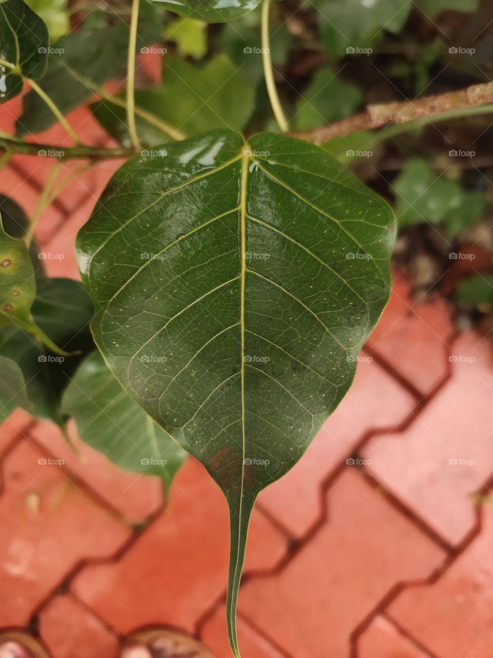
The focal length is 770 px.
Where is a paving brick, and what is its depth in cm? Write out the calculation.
Location: (176, 561)
Endpoints: (98, 615), (260, 514)
Size in the image = √((260 - 98)² + (615 - 514)²) = 191 px
Physical size ≈ 17.5 cm
Distance from the camera = focal length × physical size / size in the image = 770 × 17.5 / 191 = 70.5 cm
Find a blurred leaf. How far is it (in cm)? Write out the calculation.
Location: (186, 101)
Endpoints: (100, 122), (250, 86)
Size in the image = √((250 - 100)² + (122 - 86)²) = 154 px
Physical size ≈ 10.1 cm
Distance from the camera = focal length × physical size / size in the image = 770 × 10.1 / 154 = 50.5 cm
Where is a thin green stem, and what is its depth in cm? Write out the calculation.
Location: (41, 203)
Endpoints: (26, 244), (58, 162)
Size in the image = √((58 - 26)² + (244 - 162)²) = 88 px
Physical size ≈ 5.2 cm
Distance from the camera = focal length × physical size / size in the image = 770 × 5.2 / 88 = 45.5 cm
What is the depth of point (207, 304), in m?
0.35
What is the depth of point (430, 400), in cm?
70.7
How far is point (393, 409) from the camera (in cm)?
70.9
